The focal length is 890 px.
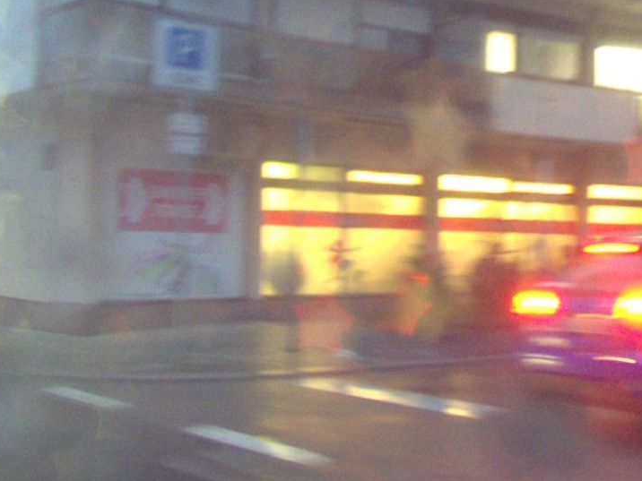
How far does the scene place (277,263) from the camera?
54.2 ft

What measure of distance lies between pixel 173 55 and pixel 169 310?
534 cm

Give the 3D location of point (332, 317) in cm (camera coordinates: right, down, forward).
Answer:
(23, 140, 1676)

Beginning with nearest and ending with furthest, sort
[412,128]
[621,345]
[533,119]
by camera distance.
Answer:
[621,345]
[412,128]
[533,119]

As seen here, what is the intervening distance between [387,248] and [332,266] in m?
1.34

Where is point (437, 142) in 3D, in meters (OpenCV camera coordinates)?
(2.36, -1.90, 17.83)

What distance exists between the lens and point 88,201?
1404 centimetres

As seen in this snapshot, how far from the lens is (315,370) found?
10.9 metres

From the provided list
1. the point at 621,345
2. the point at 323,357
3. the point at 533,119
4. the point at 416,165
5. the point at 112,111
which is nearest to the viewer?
the point at 621,345

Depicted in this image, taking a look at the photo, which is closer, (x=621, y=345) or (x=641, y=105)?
(x=621, y=345)

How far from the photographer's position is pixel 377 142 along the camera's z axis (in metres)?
17.4

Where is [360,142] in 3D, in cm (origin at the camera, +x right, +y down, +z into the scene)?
(78, -183, 1722)

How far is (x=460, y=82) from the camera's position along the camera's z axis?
16.8m

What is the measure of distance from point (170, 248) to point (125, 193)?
1193 millimetres

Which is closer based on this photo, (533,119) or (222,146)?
(222,146)

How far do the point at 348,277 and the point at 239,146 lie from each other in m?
3.61

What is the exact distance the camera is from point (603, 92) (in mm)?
17531

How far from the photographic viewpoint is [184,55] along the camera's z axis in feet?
35.8

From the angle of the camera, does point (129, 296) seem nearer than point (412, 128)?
Yes

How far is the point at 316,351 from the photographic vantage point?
1267 cm

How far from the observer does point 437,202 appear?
1781cm

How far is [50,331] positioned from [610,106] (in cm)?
1128

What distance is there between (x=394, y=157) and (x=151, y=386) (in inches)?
250
